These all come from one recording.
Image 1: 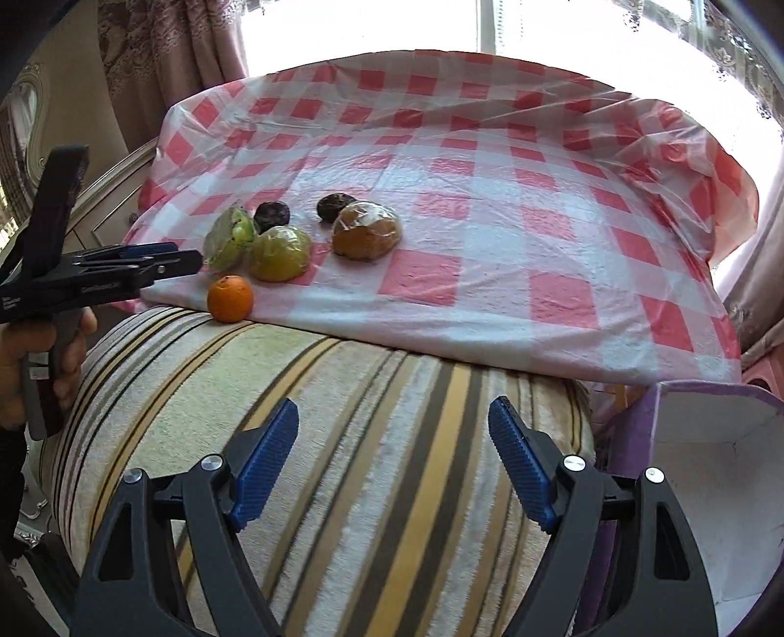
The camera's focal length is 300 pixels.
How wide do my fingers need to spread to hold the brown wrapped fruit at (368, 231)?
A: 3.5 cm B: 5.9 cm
B
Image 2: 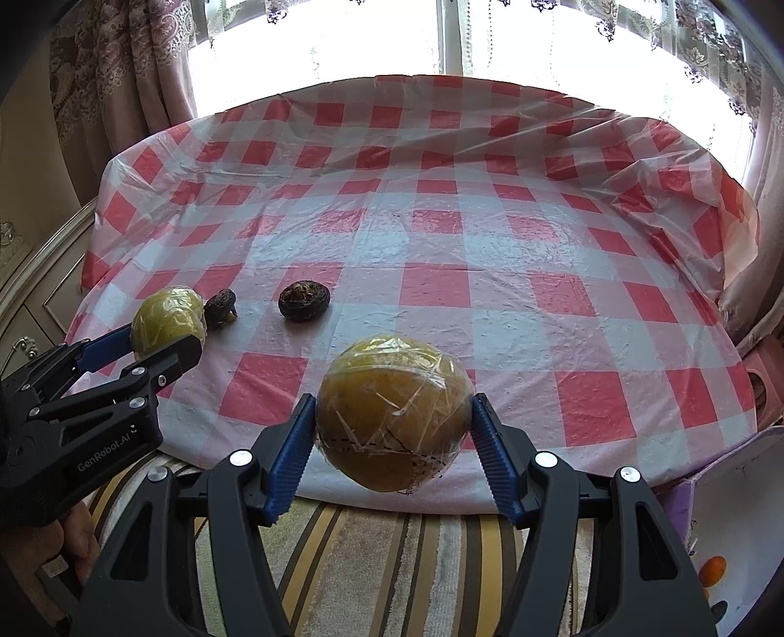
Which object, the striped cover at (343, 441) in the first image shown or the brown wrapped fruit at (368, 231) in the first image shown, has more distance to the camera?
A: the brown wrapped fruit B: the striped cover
A
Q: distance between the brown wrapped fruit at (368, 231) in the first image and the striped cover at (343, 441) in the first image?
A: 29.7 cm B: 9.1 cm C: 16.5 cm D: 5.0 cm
C
